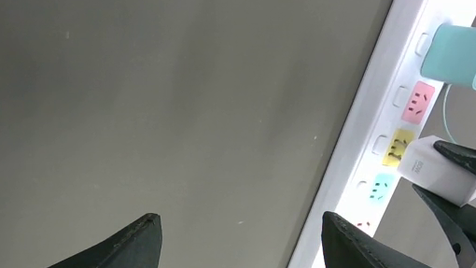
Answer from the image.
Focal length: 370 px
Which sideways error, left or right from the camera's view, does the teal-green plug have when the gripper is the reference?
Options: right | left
right
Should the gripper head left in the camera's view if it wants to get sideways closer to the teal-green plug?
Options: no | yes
no
